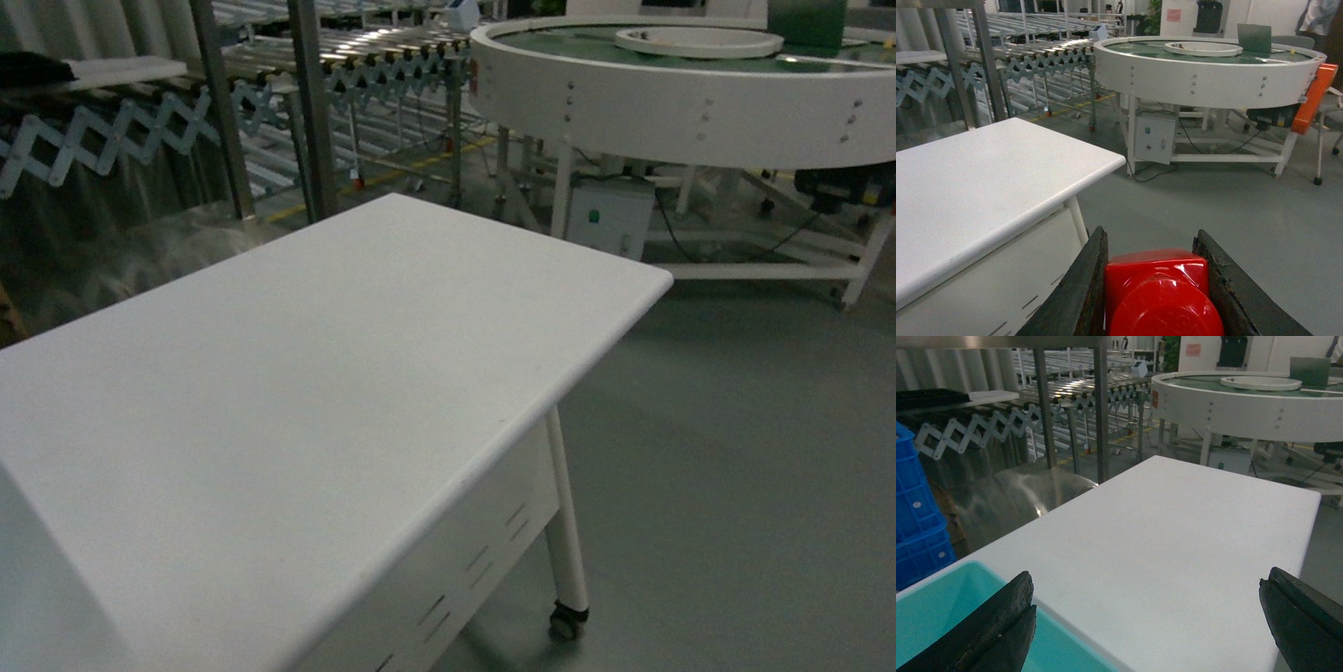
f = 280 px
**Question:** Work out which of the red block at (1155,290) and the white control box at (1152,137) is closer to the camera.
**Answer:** That would be the red block.

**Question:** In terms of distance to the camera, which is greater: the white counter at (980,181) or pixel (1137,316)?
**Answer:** I think the white counter at (980,181).

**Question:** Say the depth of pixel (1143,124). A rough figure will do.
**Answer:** About 181cm from the camera.

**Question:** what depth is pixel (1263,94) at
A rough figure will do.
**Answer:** Roughly 156cm from the viewpoint.

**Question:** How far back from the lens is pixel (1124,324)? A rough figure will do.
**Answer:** 6cm.

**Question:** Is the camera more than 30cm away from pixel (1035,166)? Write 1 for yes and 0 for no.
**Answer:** 1

